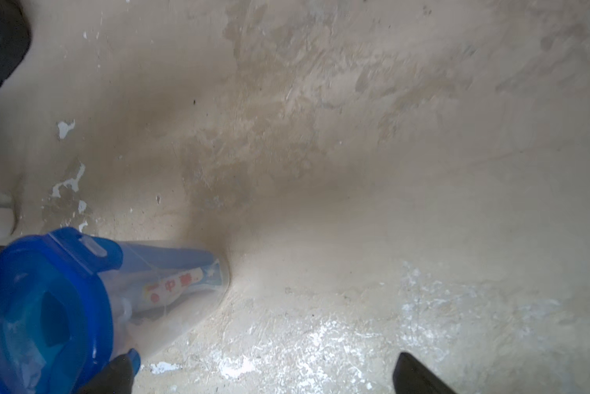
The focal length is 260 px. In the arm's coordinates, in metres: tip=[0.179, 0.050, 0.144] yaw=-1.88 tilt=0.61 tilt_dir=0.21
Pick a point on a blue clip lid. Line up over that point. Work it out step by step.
Blue clip lid: at (43, 323)
Spot straight below the gripper: (315, 293)
Error right in the picture: about -0.112 m
Error up in the picture: about 0.004 m
Picture right, in the arm's axes = (cos(yaw), sin(yaw)) = (cos(-1.88), sin(-1.88)) = (-0.304, -0.953)
Picture up, in the arm's axes = (-sin(yaw), cos(yaw)) = (0.953, -0.304)
Move = error right * picture right + error up * picture up = -0.112 * (-0.304, -0.953) + 0.004 * (0.953, -0.304) = (0.038, 0.106) m
New position = tip + move = (0.179, 0.050) + (0.038, 0.106) = (0.217, 0.156) m
Distance to move = sqrt(0.038^2 + 0.106^2) = 0.113 m
Lined up before the move (within 0.02 m)? 0.113 >= 0.02, so no
